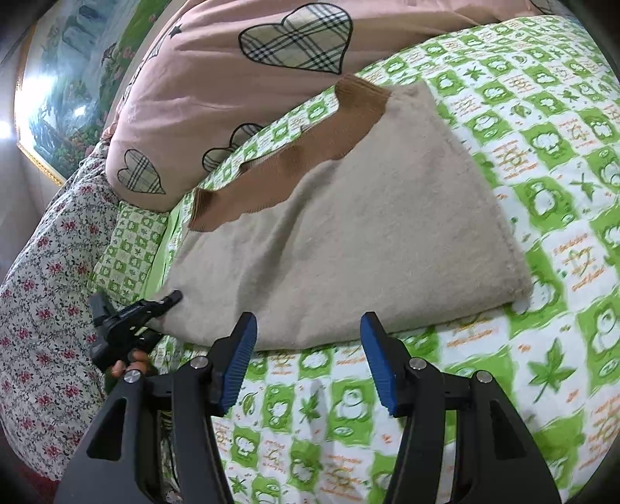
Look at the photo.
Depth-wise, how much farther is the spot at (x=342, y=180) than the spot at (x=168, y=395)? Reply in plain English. by 0.144 m
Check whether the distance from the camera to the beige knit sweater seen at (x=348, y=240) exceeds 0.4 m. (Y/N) N
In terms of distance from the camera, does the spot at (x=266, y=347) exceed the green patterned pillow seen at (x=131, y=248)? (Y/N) N
